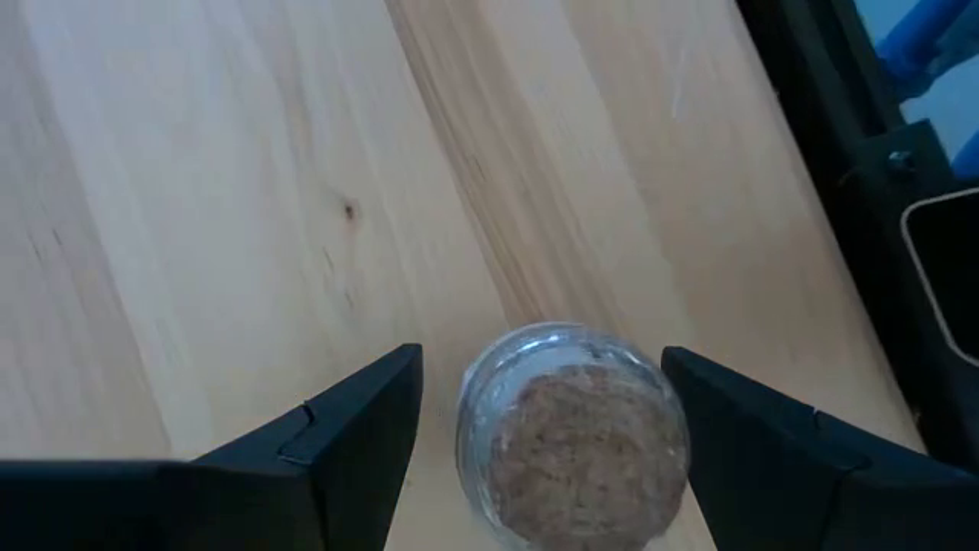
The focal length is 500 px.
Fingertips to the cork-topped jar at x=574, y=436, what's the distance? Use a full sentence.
The cork-topped jar at x=574, y=436 sits 1.5 inches from the gripper's fingertips.
